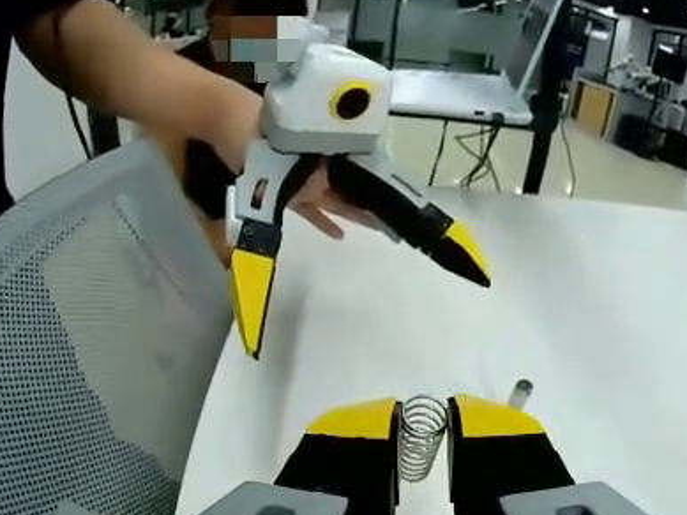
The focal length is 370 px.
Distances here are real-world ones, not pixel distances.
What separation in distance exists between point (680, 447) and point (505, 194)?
1.543 feet

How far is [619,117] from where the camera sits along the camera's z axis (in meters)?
3.55

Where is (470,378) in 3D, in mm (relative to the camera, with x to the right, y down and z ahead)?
(97, 97, 273)

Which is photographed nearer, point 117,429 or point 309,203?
point 117,429

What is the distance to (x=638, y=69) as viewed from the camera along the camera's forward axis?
3416mm

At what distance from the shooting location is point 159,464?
0.705 ft

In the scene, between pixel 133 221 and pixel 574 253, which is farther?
pixel 574 253

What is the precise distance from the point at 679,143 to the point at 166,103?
5408mm

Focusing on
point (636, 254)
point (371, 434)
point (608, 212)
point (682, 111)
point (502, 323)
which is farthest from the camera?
point (682, 111)

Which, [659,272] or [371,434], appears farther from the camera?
[659,272]

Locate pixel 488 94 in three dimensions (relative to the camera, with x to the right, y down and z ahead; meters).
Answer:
(0.209, -0.245, 0.489)

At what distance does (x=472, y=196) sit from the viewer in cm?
55.8

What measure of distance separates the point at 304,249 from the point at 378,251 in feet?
0.28

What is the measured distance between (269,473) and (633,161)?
15.751 feet

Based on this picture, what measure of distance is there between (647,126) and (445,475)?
5107mm

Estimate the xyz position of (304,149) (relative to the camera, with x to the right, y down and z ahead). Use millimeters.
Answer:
(-25, -66, 223)

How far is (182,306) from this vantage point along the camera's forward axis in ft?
0.96

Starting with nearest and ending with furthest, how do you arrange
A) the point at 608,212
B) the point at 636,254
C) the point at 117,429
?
the point at 117,429 → the point at 636,254 → the point at 608,212

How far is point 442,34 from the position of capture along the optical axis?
4.57m

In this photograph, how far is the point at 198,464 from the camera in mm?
212

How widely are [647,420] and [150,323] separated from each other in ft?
1.32

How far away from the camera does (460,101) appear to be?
1.483ft

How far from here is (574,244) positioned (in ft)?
1.44
